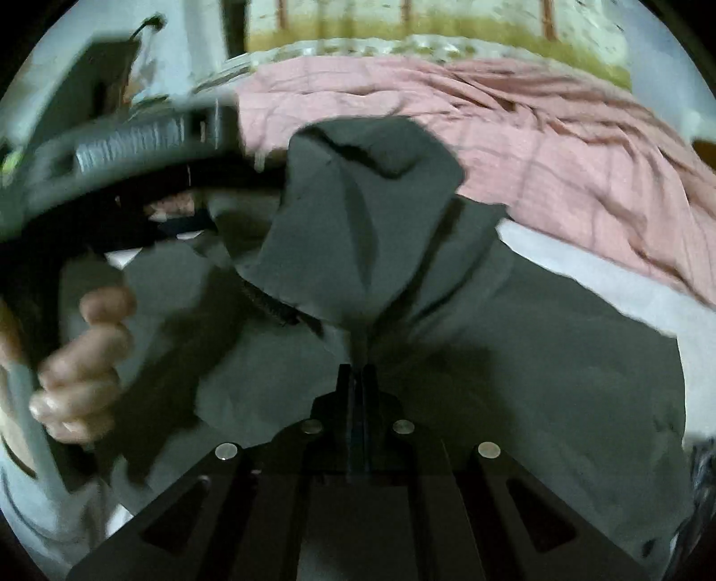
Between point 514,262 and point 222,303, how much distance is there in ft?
0.904

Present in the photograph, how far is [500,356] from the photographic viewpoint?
0.582 ft

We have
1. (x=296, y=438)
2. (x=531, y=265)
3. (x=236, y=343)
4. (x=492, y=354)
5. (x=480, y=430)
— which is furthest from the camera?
(x=531, y=265)

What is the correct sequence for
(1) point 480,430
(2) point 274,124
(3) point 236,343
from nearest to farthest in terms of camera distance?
(1) point 480,430 < (3) point 236,343 < (2) point 274,124

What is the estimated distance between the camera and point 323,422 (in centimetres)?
8.3

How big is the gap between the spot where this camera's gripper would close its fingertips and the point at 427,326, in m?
0.080

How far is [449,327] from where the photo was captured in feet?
0.626

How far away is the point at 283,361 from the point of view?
190 millimetres

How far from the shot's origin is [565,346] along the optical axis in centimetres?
17.1

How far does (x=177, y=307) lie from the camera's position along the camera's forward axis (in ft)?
0.766

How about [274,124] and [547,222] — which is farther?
[274,124]

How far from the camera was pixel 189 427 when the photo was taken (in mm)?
153

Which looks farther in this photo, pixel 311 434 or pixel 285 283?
pixel 285 283

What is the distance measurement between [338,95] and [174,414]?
48.4 cm

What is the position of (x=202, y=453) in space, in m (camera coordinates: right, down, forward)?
(-0.102, 0.100, 0.141)

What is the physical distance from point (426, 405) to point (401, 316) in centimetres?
6.3

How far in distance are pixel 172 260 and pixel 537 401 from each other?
1.268ft

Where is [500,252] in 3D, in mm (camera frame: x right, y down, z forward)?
(135, -47, 232)

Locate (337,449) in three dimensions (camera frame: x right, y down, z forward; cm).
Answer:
(-0.6, 4.4, 7.3)

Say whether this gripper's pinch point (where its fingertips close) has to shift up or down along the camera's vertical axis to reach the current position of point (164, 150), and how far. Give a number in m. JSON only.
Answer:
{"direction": "up", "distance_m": 0.084}

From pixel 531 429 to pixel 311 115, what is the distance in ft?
1.515

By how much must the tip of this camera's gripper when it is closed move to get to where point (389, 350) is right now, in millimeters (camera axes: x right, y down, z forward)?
(20, -4, 50)

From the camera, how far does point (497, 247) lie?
234 millimetres

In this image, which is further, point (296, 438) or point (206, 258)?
point (206, 258)

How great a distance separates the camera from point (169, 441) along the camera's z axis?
0.476 ft

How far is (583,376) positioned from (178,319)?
35.2cm

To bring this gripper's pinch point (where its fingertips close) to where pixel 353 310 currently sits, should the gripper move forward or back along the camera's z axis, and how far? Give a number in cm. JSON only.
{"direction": "forward", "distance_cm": 2.7}
